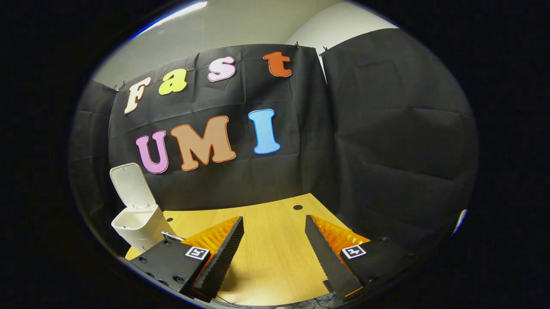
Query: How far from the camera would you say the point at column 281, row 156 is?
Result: About 84.8cm.
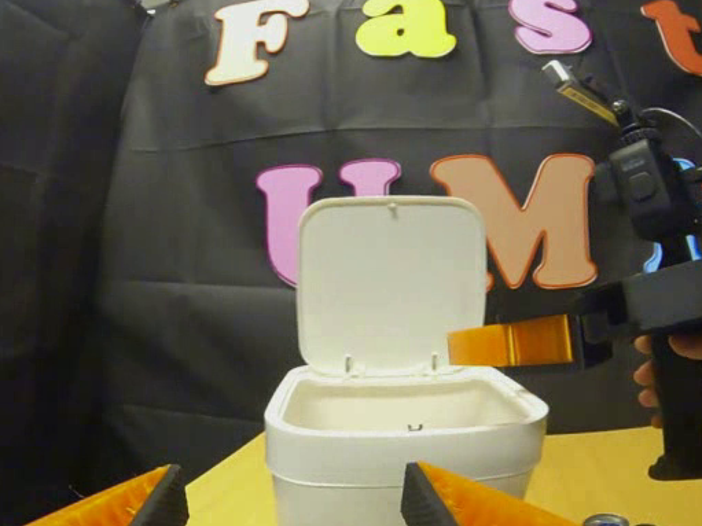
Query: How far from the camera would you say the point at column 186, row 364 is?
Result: About 92.3cm.
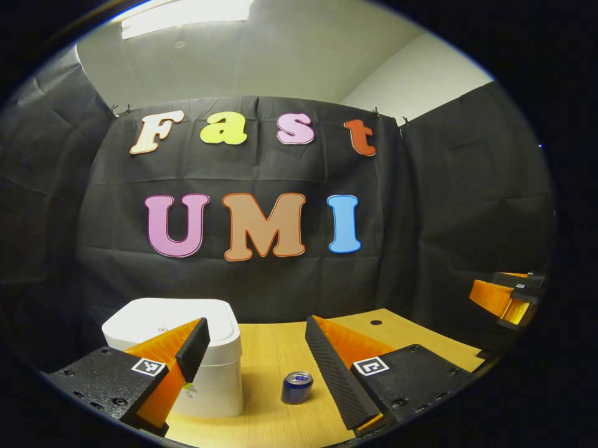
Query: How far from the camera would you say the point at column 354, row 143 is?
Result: About 90.5cm.
